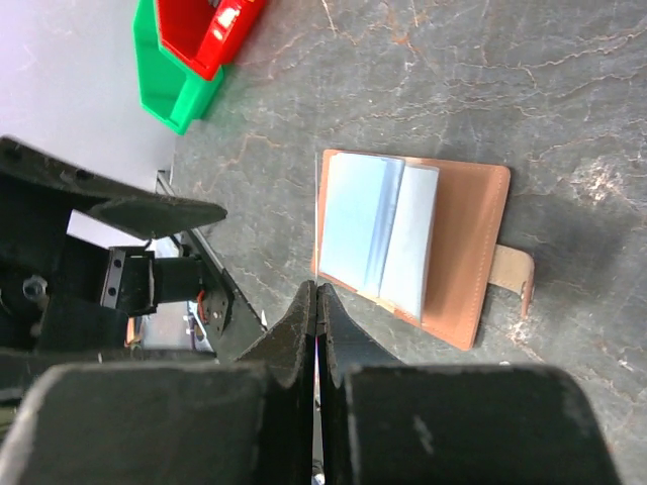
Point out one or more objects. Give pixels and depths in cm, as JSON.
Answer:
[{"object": "card holder", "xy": [470, 253], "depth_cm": 22.0}]

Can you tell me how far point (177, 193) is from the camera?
675mm

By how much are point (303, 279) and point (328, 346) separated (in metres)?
0.281

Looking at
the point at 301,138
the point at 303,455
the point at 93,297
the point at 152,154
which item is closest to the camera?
the point at 303,455

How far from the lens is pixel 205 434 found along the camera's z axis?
3.1 centimetres

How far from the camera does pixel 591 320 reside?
17.8 centimetres

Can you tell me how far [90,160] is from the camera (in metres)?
0.704

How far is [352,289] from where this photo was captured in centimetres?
30.6

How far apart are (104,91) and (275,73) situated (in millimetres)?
414

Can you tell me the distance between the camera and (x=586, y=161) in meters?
0.178

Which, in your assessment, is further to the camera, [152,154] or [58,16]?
[152,154]

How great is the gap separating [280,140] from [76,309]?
24.1 cm

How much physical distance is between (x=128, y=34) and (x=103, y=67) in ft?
0.218

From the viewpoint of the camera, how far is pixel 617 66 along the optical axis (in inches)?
6.63

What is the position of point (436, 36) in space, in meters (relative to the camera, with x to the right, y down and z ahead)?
(0.071, -0.128, 0.242)

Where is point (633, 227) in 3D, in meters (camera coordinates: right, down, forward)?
(0.131, -0.007, 0.165)

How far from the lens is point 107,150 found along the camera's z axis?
2.319 ft

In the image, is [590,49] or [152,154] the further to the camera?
[152,154]
